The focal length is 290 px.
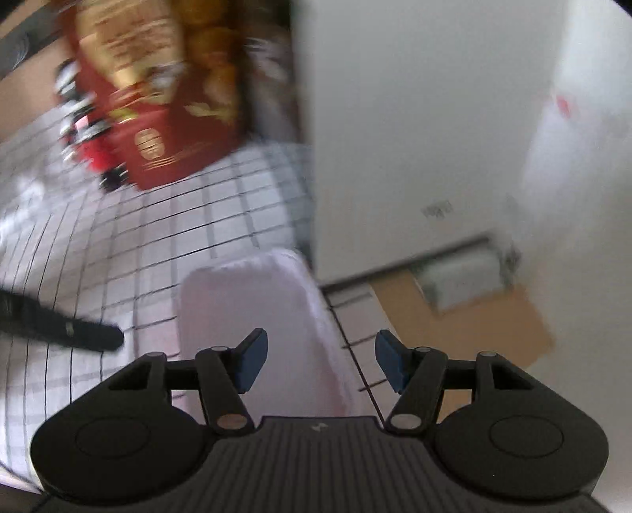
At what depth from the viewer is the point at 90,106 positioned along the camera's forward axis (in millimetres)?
270

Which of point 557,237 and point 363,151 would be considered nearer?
point 363,151

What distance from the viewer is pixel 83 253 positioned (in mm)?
307

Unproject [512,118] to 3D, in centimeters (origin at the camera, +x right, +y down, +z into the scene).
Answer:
(15.4, -11.8, 18.0)

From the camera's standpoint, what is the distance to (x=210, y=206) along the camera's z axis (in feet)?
1.15

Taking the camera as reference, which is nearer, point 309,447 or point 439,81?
point 309,447

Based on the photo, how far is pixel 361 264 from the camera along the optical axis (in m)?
0.25

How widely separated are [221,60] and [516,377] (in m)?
0.47

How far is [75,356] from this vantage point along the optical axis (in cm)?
21.8

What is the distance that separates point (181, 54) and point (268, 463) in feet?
1.40

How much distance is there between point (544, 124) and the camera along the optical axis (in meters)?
0.18

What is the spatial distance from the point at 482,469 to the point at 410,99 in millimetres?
182

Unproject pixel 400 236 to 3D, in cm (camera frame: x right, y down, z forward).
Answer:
(6.7, -2.5, 24.7)

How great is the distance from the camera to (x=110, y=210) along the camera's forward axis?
36.0cm

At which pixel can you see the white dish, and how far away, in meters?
(245,299), 0.270 meters

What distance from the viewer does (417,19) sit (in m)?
0.11

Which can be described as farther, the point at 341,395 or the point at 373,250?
the point at 373,250

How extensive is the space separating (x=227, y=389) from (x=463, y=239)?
0.913 feet
